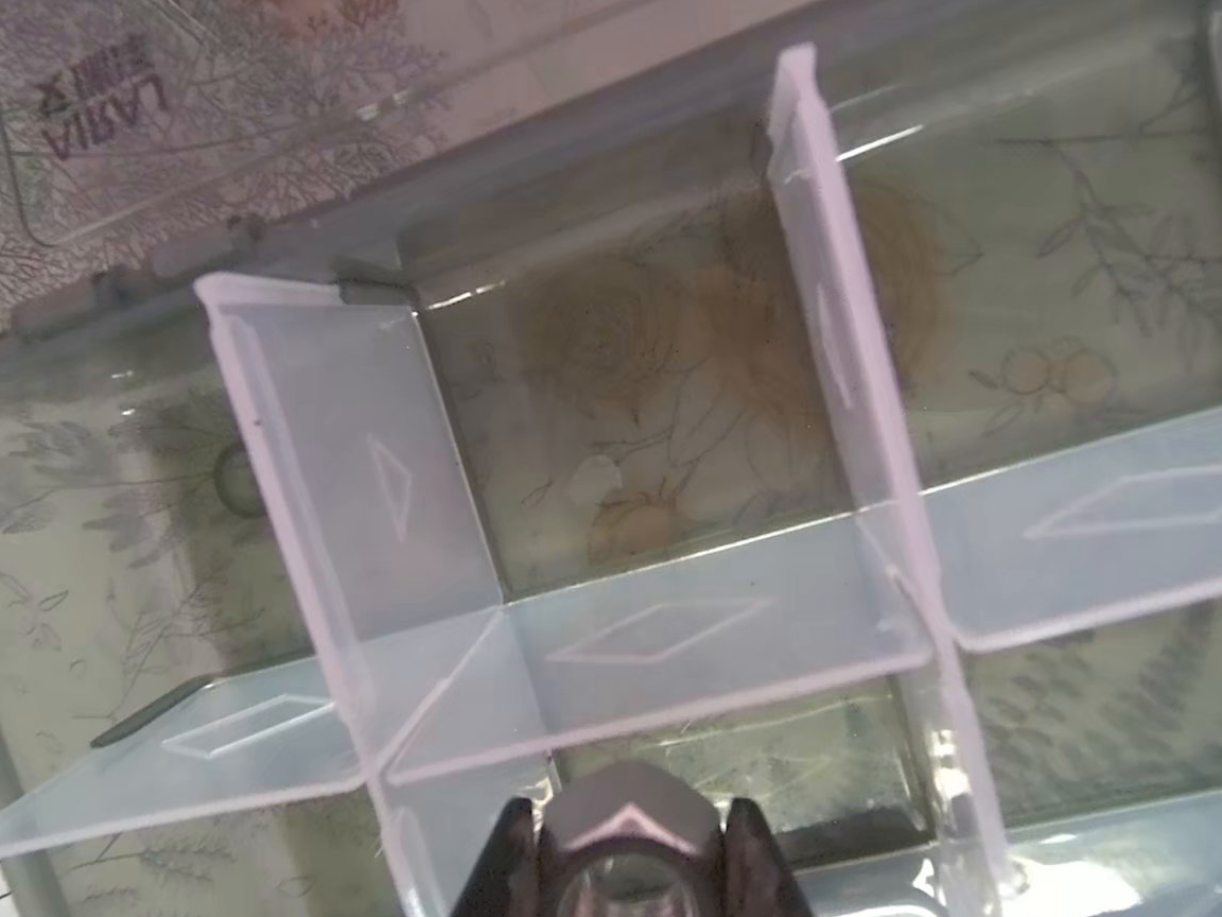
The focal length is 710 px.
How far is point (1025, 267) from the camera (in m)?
0.12
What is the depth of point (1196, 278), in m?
0.12
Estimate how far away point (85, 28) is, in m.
0.15
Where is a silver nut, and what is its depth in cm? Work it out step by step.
Location: (631, 829)
Edges: (541, 875), (720, 875)
Span in the image = 720 - 541 = 179 px
Actual span: about 2.1 cm
Depth = focal length * actual span / span in the image = 710 * 2.1 / 179 = 8.3 cm
